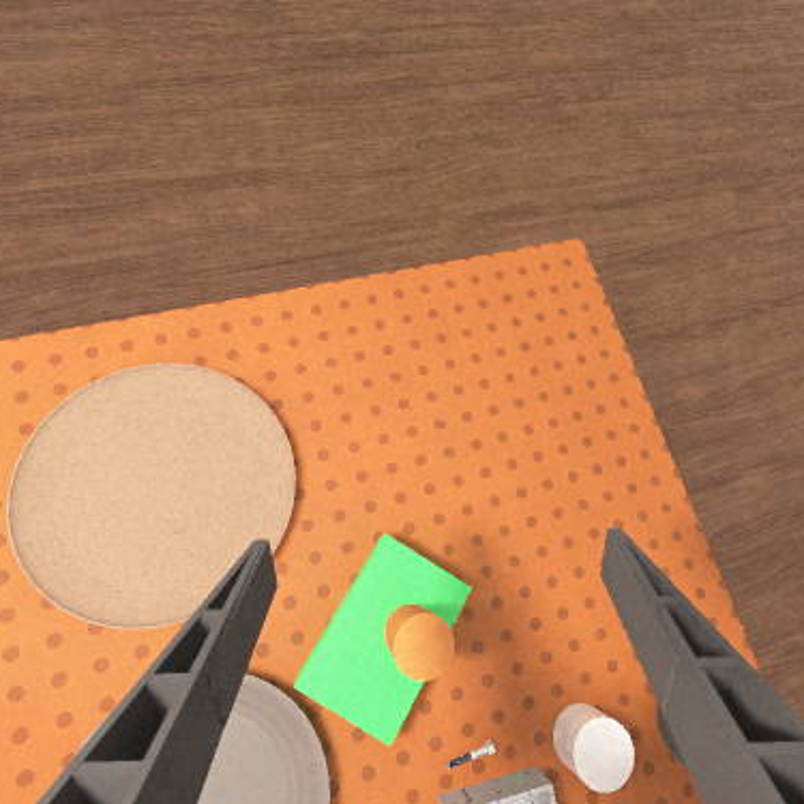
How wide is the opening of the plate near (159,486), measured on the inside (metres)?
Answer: 0.17 meters.
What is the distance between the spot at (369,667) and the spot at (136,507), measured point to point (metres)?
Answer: 0.19 meters.
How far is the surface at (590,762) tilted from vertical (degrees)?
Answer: 89 deg.
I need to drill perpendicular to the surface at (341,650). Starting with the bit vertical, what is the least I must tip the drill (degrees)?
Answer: 0 deg.
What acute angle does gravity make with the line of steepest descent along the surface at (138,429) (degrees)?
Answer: 90 deg.
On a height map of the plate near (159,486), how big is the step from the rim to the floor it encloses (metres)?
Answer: 0.01 meters.
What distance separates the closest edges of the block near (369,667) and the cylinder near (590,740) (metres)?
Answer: 0.11 meters.
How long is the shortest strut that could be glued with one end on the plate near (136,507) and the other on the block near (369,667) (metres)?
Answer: 0.06 meters.
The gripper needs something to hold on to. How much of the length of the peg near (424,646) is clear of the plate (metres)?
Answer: 0.05 meters.
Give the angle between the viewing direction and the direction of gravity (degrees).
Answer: 18 deg.
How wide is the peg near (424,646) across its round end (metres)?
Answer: 0.03 meters.
